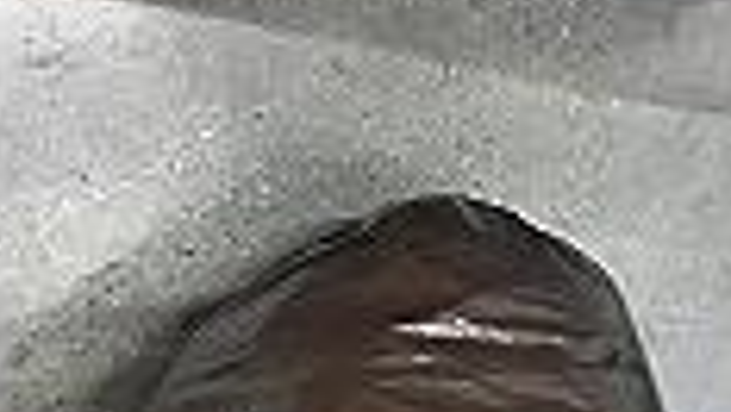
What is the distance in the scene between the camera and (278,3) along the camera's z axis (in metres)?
0.366

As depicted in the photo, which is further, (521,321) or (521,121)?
(521,121)

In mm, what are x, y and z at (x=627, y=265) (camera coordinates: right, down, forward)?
(284, 64, 632)

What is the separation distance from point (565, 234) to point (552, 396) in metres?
0.363

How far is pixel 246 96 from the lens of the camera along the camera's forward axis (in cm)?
36.0

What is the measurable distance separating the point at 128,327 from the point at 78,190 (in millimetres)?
86

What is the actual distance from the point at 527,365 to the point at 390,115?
23.9cm

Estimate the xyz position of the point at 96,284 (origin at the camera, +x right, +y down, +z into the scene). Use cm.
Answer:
(-15.5, 4.5, 31.9)

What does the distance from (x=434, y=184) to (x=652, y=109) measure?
32.2cm

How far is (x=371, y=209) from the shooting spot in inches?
16.66

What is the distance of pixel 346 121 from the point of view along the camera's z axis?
404mm

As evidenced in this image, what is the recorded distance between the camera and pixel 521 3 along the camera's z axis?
494mm

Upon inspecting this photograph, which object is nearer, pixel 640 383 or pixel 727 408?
pixel 640 383

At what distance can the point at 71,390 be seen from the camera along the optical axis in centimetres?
31.6

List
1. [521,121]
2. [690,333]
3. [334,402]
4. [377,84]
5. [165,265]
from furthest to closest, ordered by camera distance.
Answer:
[690,333]
[521,121]
[377,84]
[165,265]
[334,402]

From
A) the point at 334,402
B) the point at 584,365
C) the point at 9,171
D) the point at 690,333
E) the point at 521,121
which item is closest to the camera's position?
the point at 334,402

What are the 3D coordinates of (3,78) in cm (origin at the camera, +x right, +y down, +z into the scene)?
(-18.8, -6.7, 28.4)

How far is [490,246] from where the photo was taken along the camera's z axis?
0.278 meters

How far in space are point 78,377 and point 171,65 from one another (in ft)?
0.621

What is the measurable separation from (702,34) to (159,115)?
2.082 ft

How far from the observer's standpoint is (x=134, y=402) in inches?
13.24

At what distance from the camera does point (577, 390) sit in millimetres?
232
